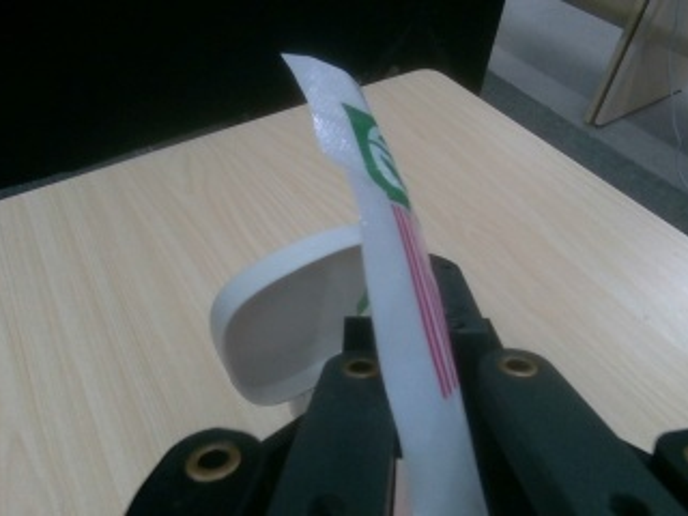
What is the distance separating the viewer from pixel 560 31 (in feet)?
7.028

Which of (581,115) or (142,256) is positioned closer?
(142,256)

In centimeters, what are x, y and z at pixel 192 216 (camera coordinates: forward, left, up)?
(42.4, 13.5, 3.7)

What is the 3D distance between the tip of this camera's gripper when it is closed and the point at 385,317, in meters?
0.036

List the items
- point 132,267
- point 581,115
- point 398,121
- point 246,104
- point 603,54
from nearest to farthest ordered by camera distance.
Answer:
1. point 132,267
2. point 398,121
3. point 246,104
4. point 581,115
5. point 603,54

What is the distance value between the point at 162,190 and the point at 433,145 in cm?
27.8

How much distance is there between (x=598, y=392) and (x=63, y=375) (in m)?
0.366

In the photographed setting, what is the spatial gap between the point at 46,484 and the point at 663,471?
1.070 ft

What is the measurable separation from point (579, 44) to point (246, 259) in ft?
7.381

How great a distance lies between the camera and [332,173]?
0.466 m

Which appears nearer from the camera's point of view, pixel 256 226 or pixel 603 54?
pixel 256 226

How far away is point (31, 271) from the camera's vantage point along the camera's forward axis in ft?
1.257

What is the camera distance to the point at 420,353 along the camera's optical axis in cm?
7.4

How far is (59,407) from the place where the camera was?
30.9 cm

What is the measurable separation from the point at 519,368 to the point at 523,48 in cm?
234.0

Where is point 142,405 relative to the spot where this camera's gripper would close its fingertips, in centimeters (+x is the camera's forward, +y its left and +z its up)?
(19.8, 14.5, -8.8)

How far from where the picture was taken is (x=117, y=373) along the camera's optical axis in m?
0.324

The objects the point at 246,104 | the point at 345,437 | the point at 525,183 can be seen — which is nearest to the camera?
the point at 345,437

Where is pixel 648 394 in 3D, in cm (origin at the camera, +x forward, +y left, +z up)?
(31.0, -21.1, -9.5)

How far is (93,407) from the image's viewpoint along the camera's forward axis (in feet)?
1.013

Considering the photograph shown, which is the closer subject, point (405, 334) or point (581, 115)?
point (405, 334)

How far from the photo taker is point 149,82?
68.4 cm

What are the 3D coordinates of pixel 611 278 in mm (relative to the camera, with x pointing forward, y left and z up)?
(378, -224, -17)

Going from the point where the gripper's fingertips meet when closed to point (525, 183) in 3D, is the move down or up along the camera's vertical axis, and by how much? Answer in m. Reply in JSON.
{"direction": "up", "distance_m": 0.083}

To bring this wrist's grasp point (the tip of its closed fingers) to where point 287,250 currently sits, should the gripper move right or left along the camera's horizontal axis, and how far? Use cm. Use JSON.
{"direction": "left", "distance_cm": 3.3}

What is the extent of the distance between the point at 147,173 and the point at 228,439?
452 mm

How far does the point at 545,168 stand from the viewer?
47.4cm
